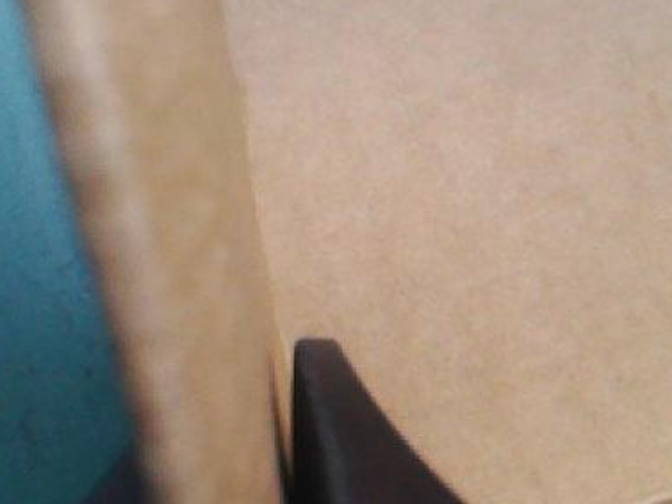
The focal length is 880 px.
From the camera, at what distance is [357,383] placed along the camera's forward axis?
105mm

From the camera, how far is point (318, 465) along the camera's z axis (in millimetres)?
89

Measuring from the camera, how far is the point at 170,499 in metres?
0.080

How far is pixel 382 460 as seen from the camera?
0.088m
